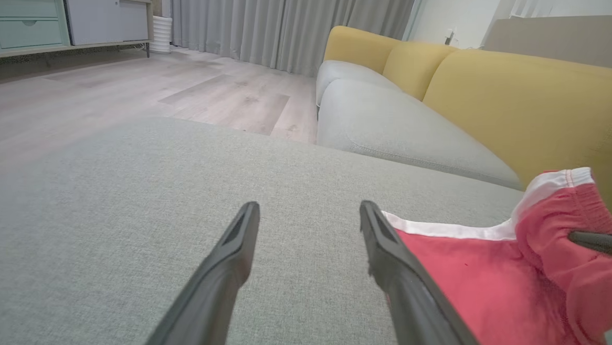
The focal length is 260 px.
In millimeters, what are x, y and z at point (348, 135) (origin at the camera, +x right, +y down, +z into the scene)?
(119, -104, 731)

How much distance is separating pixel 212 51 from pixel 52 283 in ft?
13.294

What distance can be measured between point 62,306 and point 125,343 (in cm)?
5.6

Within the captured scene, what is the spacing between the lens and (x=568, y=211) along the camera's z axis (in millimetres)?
215

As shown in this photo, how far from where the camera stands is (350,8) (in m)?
3.318

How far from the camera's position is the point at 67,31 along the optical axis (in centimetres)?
168.5

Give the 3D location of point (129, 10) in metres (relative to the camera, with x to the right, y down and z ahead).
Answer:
(-1.502, -1.380, 2.194)

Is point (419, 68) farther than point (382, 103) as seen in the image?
Yes

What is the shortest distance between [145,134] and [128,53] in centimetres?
291.6

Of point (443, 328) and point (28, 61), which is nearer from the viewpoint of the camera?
point (443, 328)

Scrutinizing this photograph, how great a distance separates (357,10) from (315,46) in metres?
0.677

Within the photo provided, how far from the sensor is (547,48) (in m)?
1.160

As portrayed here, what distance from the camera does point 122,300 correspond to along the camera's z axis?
0.176 metres

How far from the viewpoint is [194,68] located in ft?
8.686

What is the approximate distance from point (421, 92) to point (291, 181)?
1649 mm

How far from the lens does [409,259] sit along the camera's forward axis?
0.244ft

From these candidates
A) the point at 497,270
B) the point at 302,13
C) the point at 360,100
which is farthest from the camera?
the point at 302,13

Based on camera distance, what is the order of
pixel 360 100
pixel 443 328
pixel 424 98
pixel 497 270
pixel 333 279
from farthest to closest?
pixel 424 98, pixel 360 100, pixel 497 270, pixel 333 279, pixel 443 328

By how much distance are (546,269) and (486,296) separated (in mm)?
60

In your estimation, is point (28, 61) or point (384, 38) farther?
point (384, 38)

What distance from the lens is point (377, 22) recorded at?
3.371 m

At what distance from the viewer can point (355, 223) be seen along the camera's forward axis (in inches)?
11.30

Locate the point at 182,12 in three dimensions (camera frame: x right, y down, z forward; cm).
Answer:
(-163.2, -211.6, 346.4)
